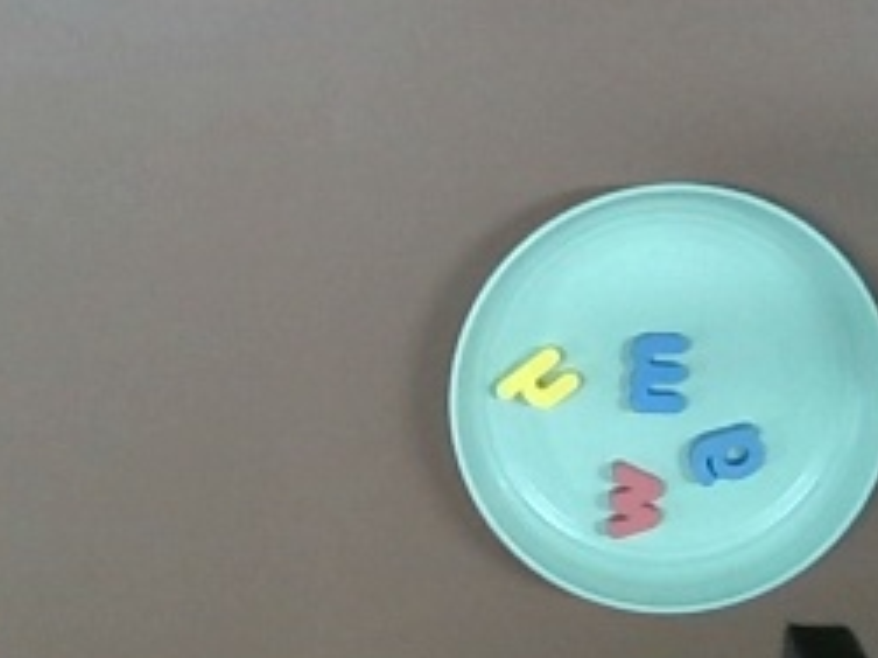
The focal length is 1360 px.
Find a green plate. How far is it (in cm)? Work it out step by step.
Pixel: (673, 463)
Opposite edges: (673, 187), (673, 610)
Apparent span = 610 - 187 = 423 px
Physical span ~ 19.7 cm
Depth = focal length * physical span / apparent span = 1360 * 19.7 / 423 = 63.3 cm
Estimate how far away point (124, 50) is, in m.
0.612
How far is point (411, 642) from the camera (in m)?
0.651
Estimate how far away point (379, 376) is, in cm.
63.2
